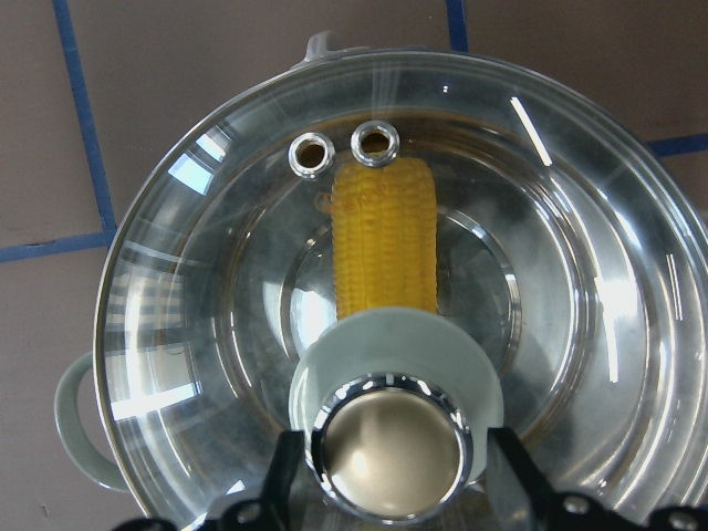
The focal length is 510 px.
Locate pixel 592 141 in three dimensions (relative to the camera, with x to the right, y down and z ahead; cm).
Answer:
(8.2, -4.3, 18.0)

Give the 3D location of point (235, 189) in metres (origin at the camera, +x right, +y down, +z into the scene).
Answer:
(-0.052, -0.030, 0.210)

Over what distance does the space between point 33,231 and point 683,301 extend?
0.375 meters

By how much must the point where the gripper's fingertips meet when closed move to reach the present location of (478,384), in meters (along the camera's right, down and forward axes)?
(0.026, -0.022, 0.001)

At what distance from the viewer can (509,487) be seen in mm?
119

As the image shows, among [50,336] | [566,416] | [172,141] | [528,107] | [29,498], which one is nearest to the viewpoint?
[528,107]

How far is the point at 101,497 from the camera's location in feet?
1.228

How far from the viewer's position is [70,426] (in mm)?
229

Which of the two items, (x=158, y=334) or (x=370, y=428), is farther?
(x=158, y=334)

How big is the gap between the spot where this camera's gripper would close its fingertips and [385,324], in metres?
0.040

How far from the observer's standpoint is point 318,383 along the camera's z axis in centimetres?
15.6

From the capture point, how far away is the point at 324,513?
5.22 inches

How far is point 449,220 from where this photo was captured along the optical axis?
0.275m

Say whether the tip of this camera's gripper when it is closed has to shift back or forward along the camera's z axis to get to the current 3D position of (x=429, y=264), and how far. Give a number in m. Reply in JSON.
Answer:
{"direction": "forward", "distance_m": 0.075}

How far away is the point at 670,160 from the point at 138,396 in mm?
309

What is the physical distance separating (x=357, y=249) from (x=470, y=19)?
16.3cm

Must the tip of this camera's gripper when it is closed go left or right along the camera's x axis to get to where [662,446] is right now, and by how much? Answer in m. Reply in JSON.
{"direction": "right", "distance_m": 0.107}

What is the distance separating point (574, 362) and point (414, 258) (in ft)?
0.347

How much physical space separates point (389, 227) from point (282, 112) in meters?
0.067

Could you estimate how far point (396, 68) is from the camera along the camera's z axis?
18.3 centimetres

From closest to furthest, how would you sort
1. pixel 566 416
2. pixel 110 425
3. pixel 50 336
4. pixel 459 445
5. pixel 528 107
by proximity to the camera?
pixel 459 445
pixel 528 107
pixel 110 425
pixel 566 416
pixel 50 336

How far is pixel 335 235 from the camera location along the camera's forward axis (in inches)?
9.55

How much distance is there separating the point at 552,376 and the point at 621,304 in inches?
2.70

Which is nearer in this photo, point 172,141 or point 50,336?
point 172,141

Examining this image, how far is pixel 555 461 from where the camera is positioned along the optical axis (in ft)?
0.809

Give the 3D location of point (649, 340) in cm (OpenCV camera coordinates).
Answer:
(11.6, 3.1, 20.5)

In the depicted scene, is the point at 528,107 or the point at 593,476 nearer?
the point at 528,107
